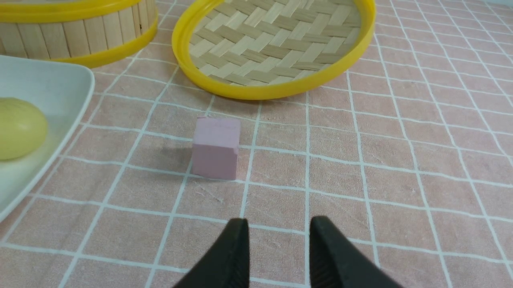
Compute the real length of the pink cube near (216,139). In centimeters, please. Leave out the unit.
4.7
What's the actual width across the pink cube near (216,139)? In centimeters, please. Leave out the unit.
3.3
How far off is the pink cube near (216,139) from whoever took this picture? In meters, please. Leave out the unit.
0.270
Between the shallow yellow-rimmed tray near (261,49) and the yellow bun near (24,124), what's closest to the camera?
yellow bun
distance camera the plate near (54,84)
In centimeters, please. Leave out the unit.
33.4
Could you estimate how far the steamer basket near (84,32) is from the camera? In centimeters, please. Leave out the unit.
35.8
